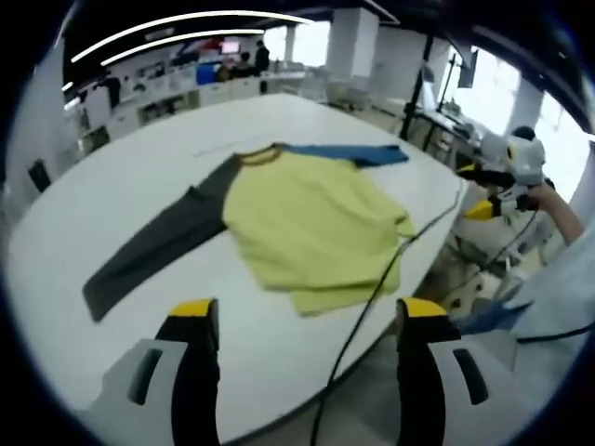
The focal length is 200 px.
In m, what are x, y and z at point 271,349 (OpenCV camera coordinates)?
(-0.038, 0.150, 0.186)

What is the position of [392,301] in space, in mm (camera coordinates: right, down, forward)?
(123, 118, 242)

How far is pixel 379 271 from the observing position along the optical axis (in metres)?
0.259

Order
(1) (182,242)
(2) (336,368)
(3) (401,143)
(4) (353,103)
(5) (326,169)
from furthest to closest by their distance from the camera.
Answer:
1. (4) (353,103)
2. (3) (401,143)
3. (5) (326,169)
4. (1) (182,242)
5. (2) (336,368)

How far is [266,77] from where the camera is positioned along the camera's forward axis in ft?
6.915

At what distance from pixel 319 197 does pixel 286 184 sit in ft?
0.242

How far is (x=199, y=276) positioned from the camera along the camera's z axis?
239mm

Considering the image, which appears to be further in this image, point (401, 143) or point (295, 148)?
point (401, 143)

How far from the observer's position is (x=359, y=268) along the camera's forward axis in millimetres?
268

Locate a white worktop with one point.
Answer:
[112, 204]

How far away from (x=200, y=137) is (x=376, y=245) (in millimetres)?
615

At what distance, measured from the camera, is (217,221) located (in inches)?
12.09

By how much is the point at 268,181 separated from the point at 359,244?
0.728ft

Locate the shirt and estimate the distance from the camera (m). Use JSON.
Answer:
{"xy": [311, 228], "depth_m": 0.317}

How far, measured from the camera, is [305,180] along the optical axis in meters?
0.409

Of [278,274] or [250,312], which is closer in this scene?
[250,312]

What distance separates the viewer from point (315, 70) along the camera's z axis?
6.427 ft

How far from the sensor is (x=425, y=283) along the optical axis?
1057 millimetres

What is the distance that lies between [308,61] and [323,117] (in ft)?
15.809
